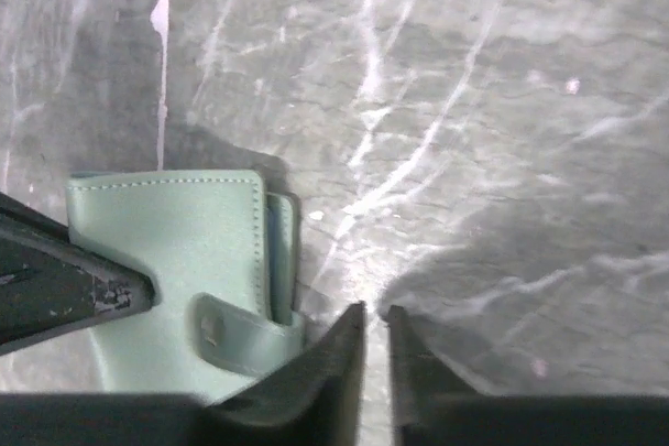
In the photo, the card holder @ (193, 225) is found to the left of the gripper.
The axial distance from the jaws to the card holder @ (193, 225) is 33 mm.
